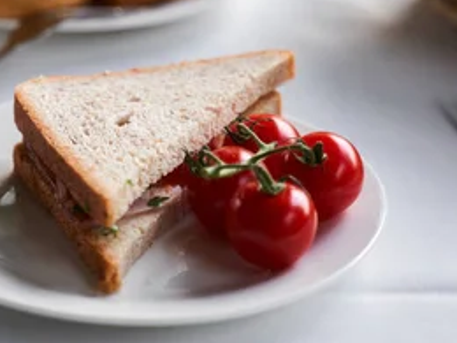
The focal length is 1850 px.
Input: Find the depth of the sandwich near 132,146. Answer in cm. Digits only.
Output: 72.2
